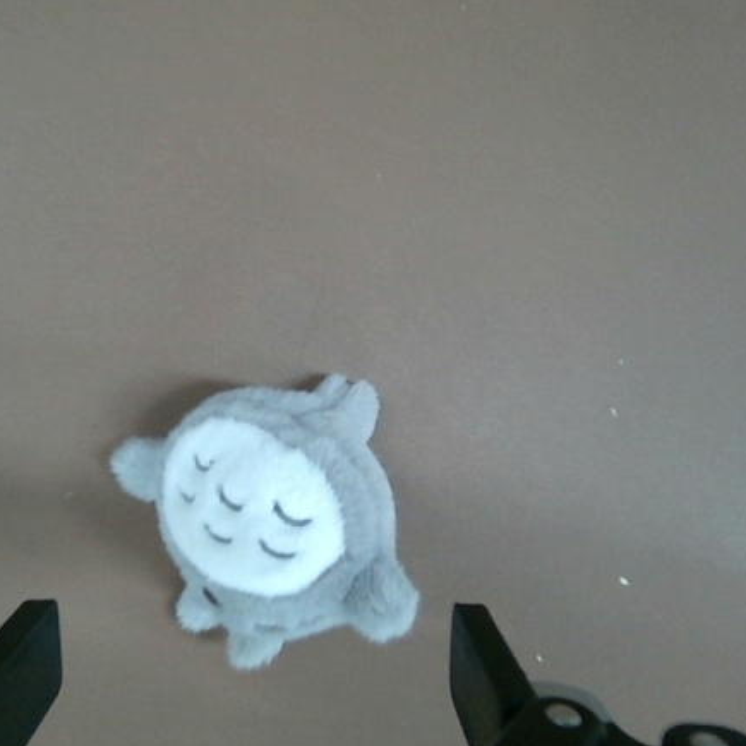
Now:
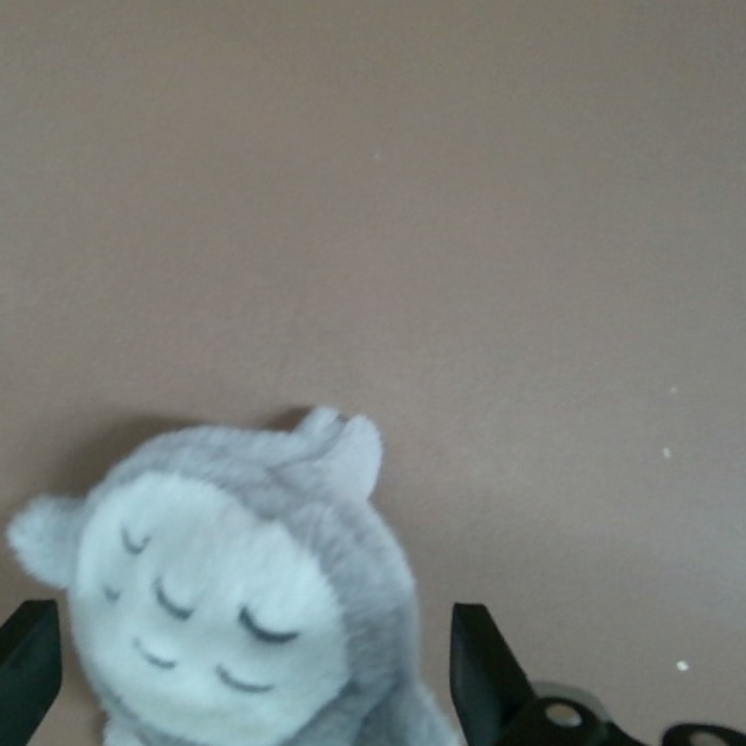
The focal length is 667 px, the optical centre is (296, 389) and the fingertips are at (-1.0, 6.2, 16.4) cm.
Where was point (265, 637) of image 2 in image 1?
[290, 522]
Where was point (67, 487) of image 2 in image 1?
[149, 432]
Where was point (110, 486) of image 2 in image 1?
[185, 427]
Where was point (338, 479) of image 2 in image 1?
[343, 424]
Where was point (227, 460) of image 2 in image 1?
[264, 409]
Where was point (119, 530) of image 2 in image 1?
[192, 456]
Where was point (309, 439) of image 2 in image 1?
[324, 397]
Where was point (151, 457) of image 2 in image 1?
[212, 407]
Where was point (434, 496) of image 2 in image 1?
[421, 443]
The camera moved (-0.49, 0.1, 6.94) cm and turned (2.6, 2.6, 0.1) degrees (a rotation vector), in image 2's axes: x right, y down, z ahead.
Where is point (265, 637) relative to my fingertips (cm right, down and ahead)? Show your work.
In image 1: (290, 522)
Lens distortion: small
Without the rotation = (290, 522) rotated by (-2.6, -2.6, -0.1) degrees = (260, 554)
Shift in y = 554 − 637 = -83 px
Pixels from centre = 554 − 389 = 165 px
Depth = (focal length × move down − pixels from centre × move ahead) / shift = (667 × 0.1 − 165 × 6.94) / (-83) = (66.7 − 1145.1) / (-83) = -1078.4 / (-83) = 13.0 cm
Right of the camera = (x − centre x) × depth / focal length = (265 − 296) × 13.0 / 667 = -0.6 cm
Down from the camera = (y − centre y) × depth / focal length = (637 − 389) × 13.0 / 667 = 4.8 cm
From the fingertips = (right, down, depth) − fingertips = (-0.6, 4.8, 13.0) − (-1.0, 6.2, 16.4) = (0.4, -1.4, -3.4) cm
If I closed now, would that point be between the fingertips? maybe
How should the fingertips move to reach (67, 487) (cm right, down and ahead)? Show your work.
In image 1: (149, 432)
Lens distortion: small
Without the rotation = (149, 432) rotated by (-2.6, -2.6, -0.1) degrees = (116, 463)
Shift in x = 116 − 67 = 49 px
Pixels from centre = 116 − 296 = -180 px
Depth = (focal length × move right − pixels from centre × move ahead) / shift = (667 × (-0.49) − (-180) × 6.94) / 49 = (-326.83 − (-1249.2)) / 49 = 922.37 / 49 = 18.8 cm
Right of the camera = (x − centre x) × depth / focal length = (67 − 296) × 18.8 / 667 = -6.5 cm
Down from the camera = (y − centre y) × depth / focal length = (487 − 389) × 18.8 / 667 = 2.8 cm
From the fingertips = (right, down, depth) − fingertips = (-6.5, 2.8, 18.8) − (-1.0, 6.2, 16.4) = (-5.5, -3.4, 2.4) cm
If I closed now, would that point be between the fingertips? no
